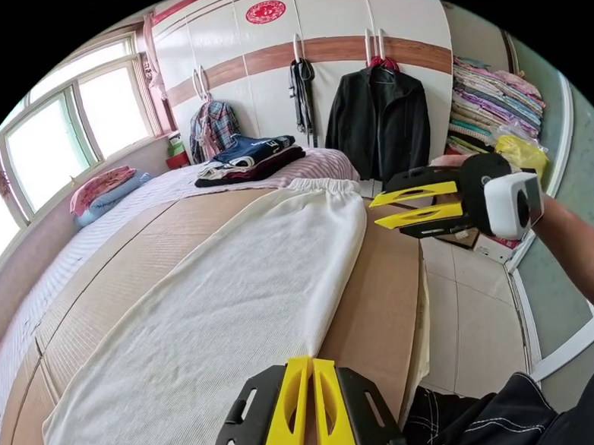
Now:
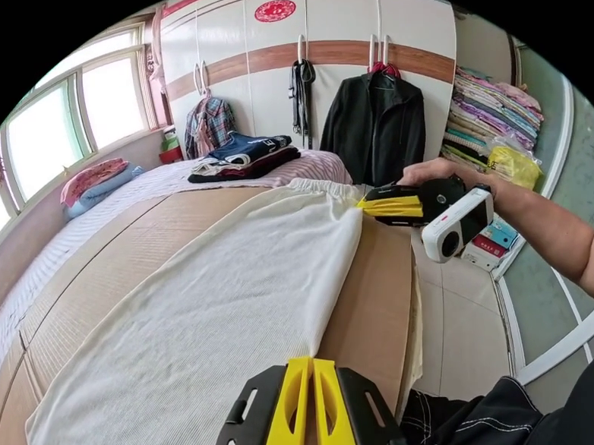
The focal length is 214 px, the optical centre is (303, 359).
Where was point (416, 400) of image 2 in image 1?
[424, 398]
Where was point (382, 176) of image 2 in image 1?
[389, 171]
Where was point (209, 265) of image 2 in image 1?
[214, 269]
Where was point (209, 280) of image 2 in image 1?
[214, 284]
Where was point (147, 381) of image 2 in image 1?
[157, 383]
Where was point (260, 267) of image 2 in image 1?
[264, 269]
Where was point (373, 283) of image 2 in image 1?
[377, 280]
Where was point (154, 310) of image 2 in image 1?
[163, 314]
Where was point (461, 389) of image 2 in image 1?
[476, 385]
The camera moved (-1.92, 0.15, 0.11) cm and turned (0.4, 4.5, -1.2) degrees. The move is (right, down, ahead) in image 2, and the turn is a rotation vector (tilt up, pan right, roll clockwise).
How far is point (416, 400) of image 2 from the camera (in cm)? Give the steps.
Same point in image 1: (424, 398)
Lens distortion: too large to triangulate
Depth by eye ≈ 31.4 cm
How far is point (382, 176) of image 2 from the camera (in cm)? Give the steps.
Same point in image 1: (389, 171)
Lens distortion: too large to triangulate
Depth by eye ≈ 143.5 cm
